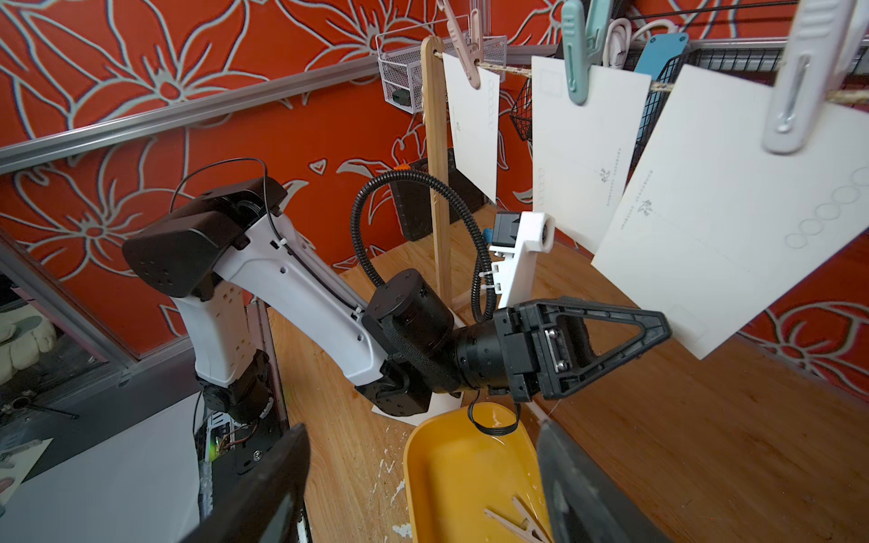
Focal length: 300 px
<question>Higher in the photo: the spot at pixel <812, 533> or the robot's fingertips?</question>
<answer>The robot's fingertips.</answer>
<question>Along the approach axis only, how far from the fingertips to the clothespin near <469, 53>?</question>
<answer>Around 11.2 inches.</answer>
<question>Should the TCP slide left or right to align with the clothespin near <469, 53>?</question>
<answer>Right.</answer>
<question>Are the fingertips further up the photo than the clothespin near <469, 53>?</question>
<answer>No.</answer>
